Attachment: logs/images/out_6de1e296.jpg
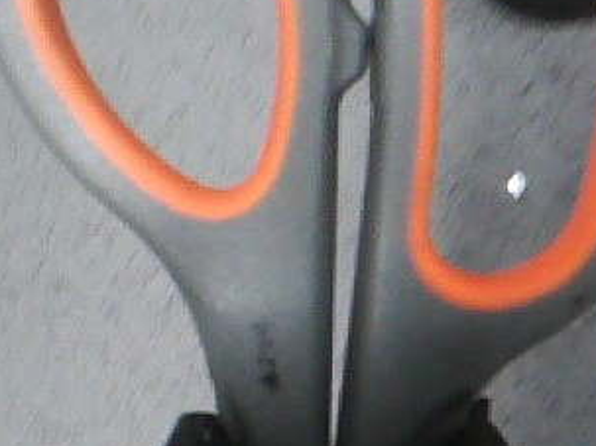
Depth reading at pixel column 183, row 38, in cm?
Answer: 43.6
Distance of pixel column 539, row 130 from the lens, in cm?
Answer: 35.1
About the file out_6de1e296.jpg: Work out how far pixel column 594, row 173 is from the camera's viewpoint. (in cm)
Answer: 10.8
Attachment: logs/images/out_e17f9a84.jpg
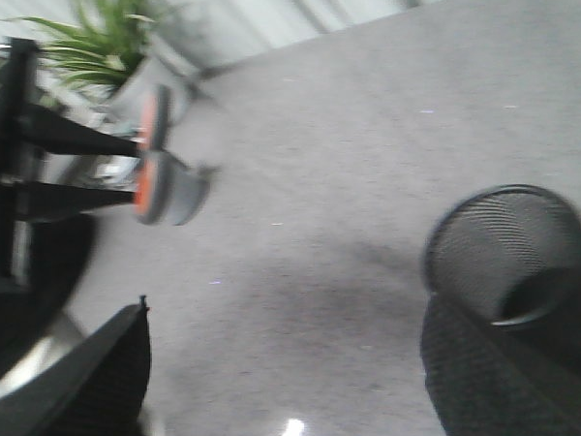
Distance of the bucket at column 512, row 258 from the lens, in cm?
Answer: 32.9
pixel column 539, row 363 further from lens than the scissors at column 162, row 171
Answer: Nope.
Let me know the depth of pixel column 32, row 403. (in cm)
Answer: 7.4
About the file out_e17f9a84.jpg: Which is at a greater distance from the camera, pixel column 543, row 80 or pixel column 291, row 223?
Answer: pixel column 291, row 223
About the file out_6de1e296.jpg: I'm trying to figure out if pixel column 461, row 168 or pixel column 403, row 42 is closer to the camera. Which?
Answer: pixel column 403, row 42
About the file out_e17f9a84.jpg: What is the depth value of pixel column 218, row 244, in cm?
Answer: 66.4
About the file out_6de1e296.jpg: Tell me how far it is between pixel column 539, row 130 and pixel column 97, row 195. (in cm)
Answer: 26.6
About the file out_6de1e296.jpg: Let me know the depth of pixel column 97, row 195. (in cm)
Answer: 11.0
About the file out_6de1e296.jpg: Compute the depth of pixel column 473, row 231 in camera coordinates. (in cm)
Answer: 35.6
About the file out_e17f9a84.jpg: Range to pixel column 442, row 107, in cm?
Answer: 51.1
